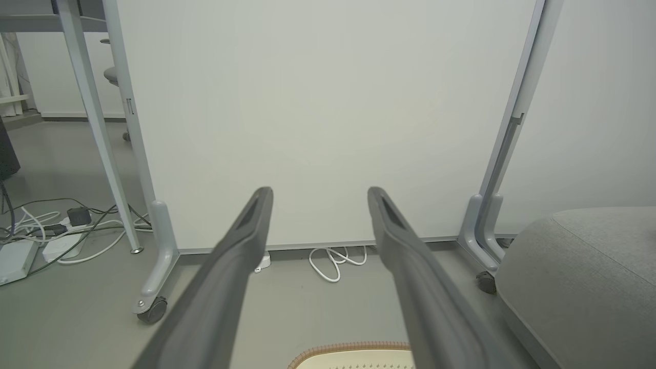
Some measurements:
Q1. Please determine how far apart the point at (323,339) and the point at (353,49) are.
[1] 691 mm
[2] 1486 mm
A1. 1

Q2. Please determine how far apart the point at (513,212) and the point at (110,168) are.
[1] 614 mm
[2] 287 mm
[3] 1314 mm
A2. 3

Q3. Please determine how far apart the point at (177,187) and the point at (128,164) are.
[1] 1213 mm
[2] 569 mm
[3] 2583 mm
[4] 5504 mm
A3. 1

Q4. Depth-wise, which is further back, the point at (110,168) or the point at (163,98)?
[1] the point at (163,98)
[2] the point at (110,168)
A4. 2

